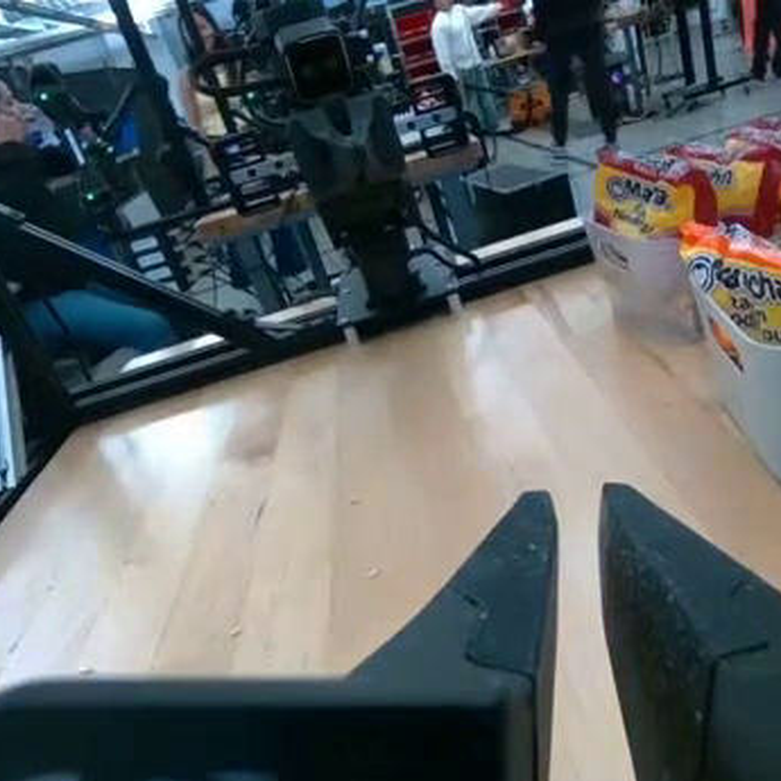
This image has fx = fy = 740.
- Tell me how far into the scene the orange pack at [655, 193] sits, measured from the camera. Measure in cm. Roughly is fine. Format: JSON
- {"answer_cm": 54}
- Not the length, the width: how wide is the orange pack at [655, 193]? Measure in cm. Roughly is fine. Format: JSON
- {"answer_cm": 6}
